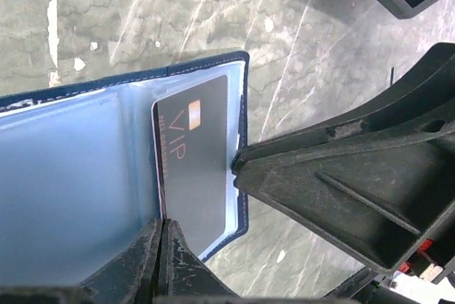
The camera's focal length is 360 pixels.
**Question:** To grab the card holder @ (35, 192), do I steer left or right?
**Answer:** Left

**Question:** Are the gripper and the dark VIP card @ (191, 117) aligned to within 0.01 m? Yes or no?
**Answer:** No

**Question:** How much further along its pointing direction must the tool tip go to reach the level of the dark VIP card in meters?
**Answer:** 0.037 m

